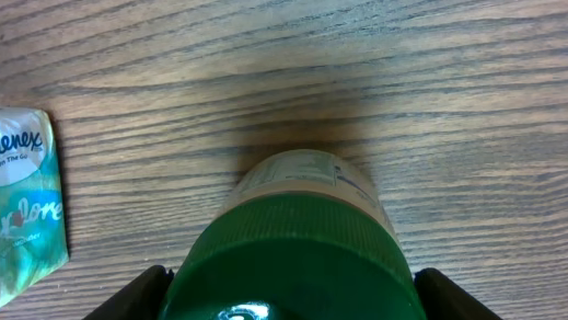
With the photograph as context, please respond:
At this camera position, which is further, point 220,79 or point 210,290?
point 220,79

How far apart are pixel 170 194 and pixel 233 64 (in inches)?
2.60

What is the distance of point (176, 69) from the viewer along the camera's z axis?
152 millimetres

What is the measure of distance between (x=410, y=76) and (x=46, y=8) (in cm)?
15.4

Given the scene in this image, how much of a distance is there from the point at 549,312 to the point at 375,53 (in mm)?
149

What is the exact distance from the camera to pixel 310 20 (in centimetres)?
14.2

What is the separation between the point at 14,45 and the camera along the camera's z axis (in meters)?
0.156

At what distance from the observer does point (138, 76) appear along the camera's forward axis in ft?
0.506

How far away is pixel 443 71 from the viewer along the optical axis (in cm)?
14.2

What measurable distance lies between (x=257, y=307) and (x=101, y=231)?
13.1cm

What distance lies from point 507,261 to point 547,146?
55mm

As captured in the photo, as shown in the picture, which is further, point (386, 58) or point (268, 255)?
point (386, 58)

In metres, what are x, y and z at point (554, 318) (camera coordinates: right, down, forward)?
(0.130, 0.076, 0.162)

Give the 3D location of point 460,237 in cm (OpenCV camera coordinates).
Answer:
(8.1, 3.5, 15.8)

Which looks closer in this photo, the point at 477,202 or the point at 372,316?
the point at 372,316

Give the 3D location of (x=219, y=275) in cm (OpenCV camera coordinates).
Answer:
(-1.3, 2.3, 7.3)

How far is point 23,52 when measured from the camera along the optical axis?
15.7cm

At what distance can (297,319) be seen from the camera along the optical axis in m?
0.071

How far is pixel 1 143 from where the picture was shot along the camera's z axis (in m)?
0.135

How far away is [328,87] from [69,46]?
0.111 m

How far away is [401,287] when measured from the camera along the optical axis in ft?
0.234
